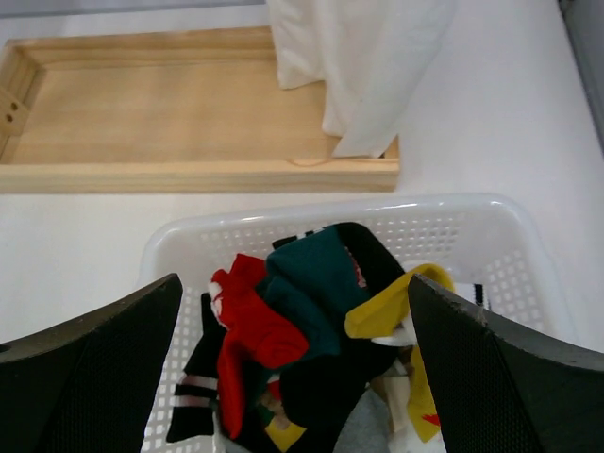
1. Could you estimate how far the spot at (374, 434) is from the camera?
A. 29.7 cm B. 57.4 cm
A. 29.7 cm
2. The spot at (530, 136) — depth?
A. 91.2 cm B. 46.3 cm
B. 46.3 cm
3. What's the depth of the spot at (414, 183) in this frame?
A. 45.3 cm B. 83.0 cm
A. 45.3 cm
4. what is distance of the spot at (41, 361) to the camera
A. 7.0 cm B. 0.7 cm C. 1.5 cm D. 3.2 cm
A. 7.0 cm
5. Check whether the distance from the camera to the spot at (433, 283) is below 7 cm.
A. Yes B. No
B. No
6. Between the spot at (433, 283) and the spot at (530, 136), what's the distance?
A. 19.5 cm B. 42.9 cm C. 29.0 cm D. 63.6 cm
B. 42.9 cm
